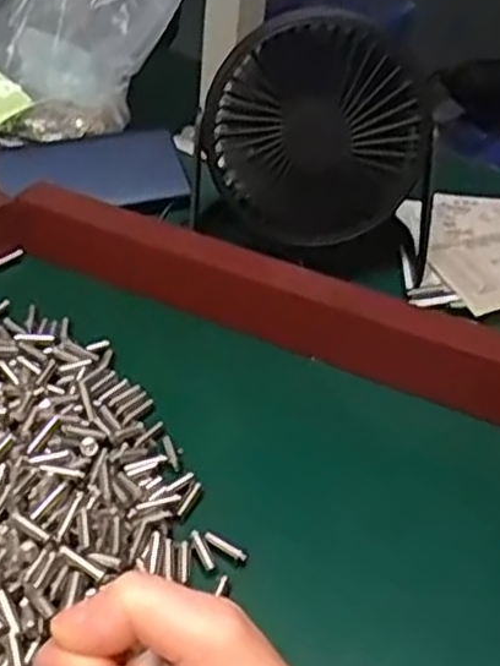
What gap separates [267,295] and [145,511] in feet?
0.49

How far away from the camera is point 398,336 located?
0.44m

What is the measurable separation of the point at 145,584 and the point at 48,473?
16.0cm

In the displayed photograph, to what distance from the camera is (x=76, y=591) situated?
32.0cm

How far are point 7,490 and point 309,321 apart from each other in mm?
184

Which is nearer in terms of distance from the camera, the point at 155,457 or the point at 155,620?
the point at 155,620

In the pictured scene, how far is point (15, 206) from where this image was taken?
0.51m

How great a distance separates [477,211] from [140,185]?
0.762ft

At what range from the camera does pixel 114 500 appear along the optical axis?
14.24 inches

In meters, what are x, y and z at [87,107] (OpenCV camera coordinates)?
(-0.118, -0.163, 0.632)

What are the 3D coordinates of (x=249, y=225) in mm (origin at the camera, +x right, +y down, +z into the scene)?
(-1, -64, 524)

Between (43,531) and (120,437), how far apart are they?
0.247ft

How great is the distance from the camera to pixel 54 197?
50.9 cm

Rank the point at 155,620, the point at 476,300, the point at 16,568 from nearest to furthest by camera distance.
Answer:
the point at 155,620
the point at 16,568
the point at 476,300

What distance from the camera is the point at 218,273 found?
18.59 inches

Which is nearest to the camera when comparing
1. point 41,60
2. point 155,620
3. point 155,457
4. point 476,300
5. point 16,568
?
point 155,620

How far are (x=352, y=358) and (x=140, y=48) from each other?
0.936 feet

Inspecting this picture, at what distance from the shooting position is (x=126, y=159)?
0.60 metres

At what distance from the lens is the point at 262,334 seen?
484mm

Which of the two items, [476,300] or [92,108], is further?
[92,108]

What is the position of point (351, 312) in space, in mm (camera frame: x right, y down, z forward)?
(52, -10, 445)

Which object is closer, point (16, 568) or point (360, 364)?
point (16, 568)

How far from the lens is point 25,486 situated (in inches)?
14.29
